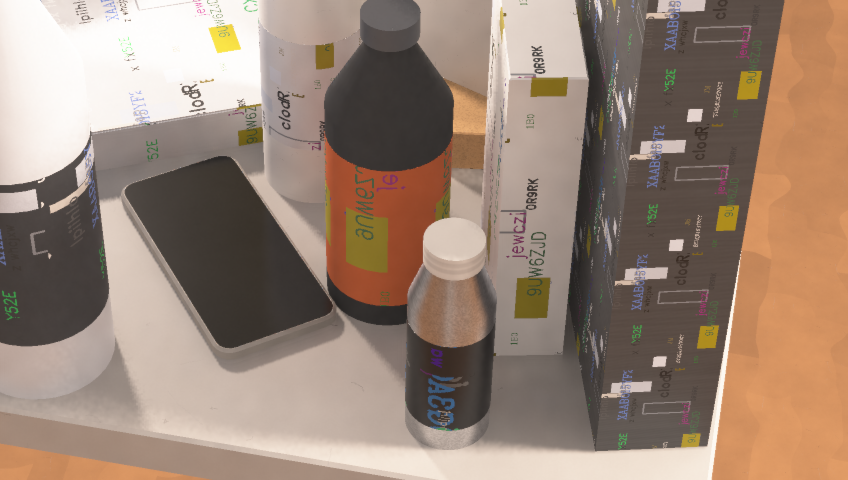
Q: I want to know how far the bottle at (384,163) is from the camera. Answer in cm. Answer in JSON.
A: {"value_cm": 105.8}
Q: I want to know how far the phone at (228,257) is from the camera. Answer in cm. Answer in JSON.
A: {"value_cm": 116.2}
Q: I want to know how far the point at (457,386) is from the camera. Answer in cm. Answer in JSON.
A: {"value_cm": 104.2}
